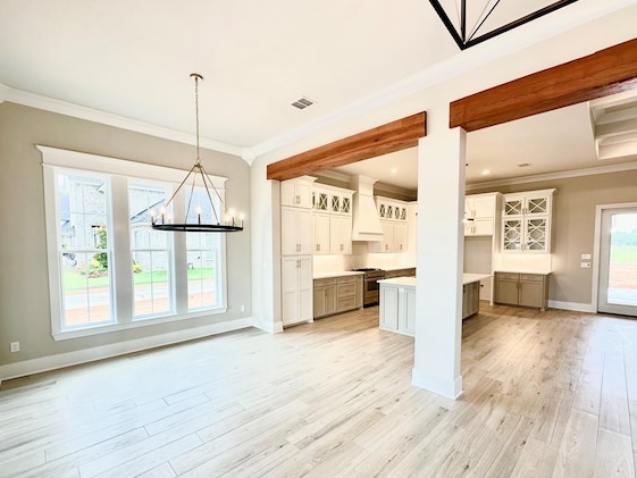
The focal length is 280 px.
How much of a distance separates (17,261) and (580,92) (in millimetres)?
5716

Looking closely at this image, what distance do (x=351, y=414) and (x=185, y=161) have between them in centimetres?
424

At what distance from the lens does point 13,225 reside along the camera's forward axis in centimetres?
336

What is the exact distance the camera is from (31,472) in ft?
6.68

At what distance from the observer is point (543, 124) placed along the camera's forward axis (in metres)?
3.73

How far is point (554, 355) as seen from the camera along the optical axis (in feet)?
12.5

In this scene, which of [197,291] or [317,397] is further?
[197,291]

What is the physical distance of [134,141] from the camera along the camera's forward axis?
415 cm

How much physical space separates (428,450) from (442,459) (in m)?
0.11

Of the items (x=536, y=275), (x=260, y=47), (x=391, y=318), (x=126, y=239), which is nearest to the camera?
(x=260, y=47)

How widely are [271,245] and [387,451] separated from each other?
11.3ft

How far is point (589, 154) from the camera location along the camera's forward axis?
506 cm

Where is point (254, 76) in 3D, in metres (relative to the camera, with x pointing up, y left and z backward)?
(1.67, 0.64, -2.92)

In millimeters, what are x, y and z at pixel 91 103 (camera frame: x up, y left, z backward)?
(1668, 2793, -3581)

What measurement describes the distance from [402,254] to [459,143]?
6105mm

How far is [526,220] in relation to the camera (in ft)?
22.3

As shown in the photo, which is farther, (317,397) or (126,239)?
(126,239)

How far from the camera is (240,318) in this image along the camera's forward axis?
207 inches

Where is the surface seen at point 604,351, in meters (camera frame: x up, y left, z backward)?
(-1.59, -4.06, -3.92)

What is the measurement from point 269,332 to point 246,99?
3.63 metres

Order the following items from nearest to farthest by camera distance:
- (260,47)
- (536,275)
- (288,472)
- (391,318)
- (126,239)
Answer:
(288,472) < (260,47) < (126,239) < (391,318) < (536,275)

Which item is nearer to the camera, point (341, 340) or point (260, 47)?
point (260, 47)

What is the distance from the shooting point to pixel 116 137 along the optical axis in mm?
4013
